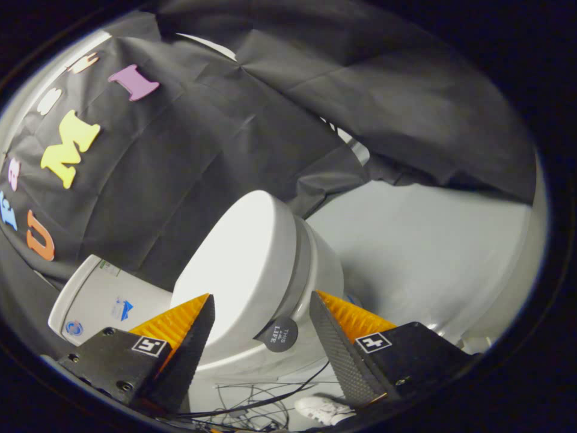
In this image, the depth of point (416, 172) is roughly 58 centimetres.
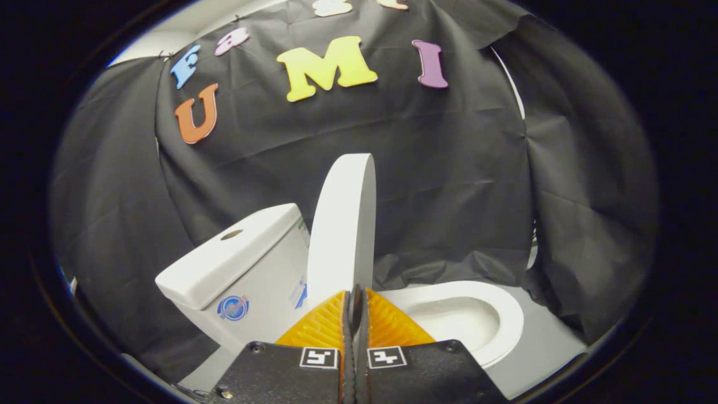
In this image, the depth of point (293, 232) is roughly 43 centimetres.
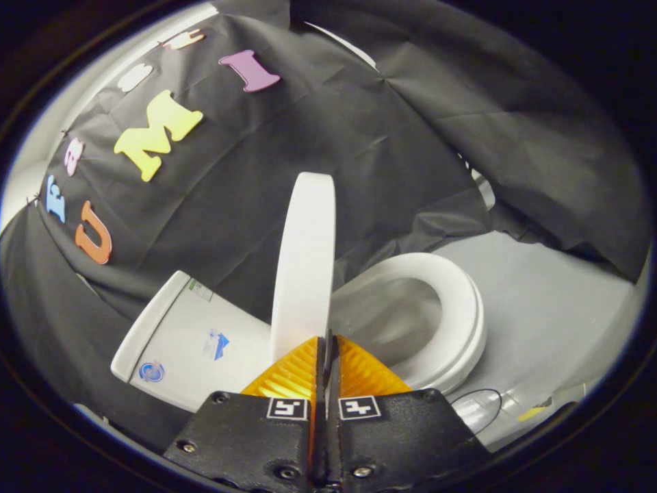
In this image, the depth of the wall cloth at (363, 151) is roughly 83 centimetres.
